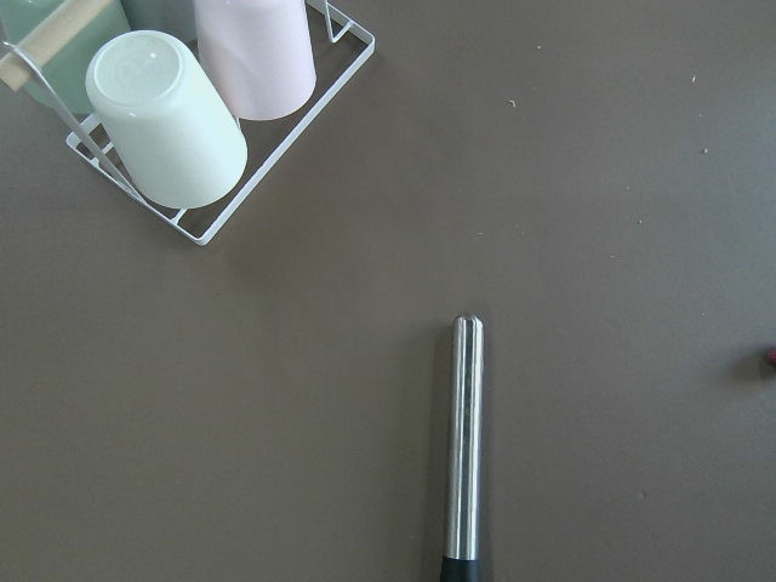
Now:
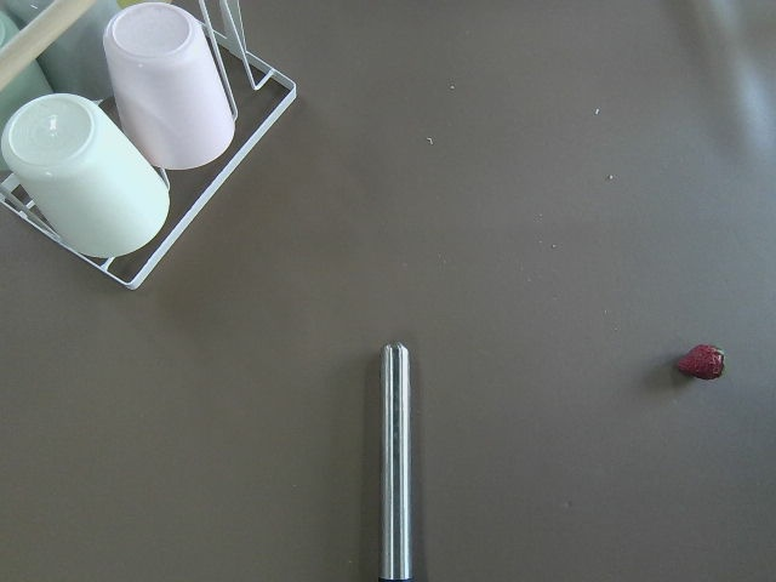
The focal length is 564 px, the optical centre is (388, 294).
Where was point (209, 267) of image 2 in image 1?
[278, 226]
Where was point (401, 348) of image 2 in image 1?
[476, 321]
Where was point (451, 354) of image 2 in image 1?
[526, 331]
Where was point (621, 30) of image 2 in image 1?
out of view
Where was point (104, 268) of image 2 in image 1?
[175, 221]
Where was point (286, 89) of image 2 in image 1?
[364, 42]
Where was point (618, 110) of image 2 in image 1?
[717, 79]
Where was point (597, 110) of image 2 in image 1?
[693, 79]
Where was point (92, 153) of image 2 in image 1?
[179, 94]
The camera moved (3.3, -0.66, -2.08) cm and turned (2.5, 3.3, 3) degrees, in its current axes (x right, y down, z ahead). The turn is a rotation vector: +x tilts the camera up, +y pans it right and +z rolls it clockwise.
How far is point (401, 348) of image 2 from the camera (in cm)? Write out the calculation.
In image 1: (476, 321)
Lens distortion: small
Without the rotation = (476, 321) rotated by (-2.5, -3.3, -3) degrees = (445, 342)
Parallax in x = 445 − 401 = 44 px
Pixels from centre = 445 − 388 = 57 px
Depth = (focal length × move right − pixels from centre × move ahead) / parallax = (564 × 3.3 − 57 × (-2.08)) / 44 = (1861.2 − (-118.56)) / 44 = 1979.76 / 44 = 45.0 cm
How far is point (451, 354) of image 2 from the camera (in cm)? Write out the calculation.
In image 1: (526, 331)
Lens distortion: small
Without the rotation = (526, 331) rotated by (-2.5, -3.3, -3) degrees = (495, 349)
Parallax in x = 495 − 451 = 44 px
Pixels from centre = 495 − 388 = 107 px
Depth = (focal length × move right − pixels from centre × move ahead) / parallax = (564 × 3.3 − 107 × (-2.08)) / 44 = (1861.2 − (-222.56)) / 44 = 2083.76 / 44 = 47.4 cm
